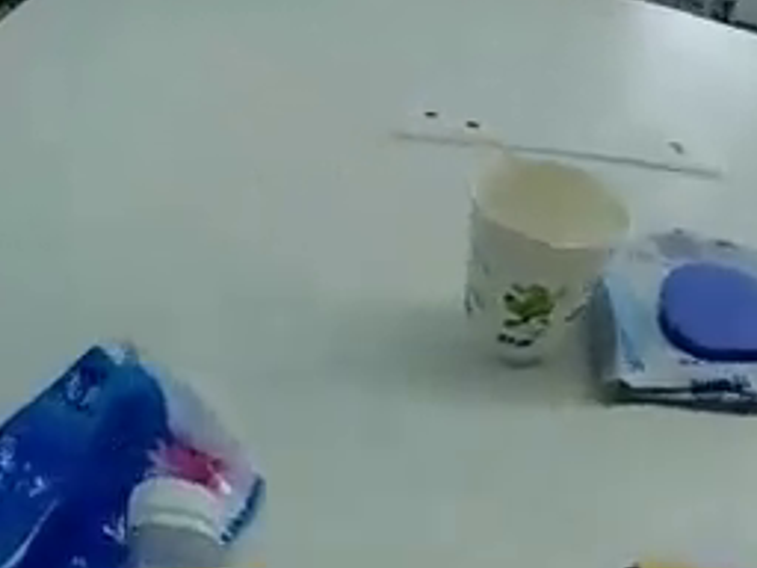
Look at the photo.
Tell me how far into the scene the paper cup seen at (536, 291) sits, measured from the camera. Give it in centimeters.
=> 26.8 cm
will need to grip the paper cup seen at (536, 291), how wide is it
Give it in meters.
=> 0.059 m
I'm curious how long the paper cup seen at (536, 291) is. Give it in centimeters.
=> 9.3 cm
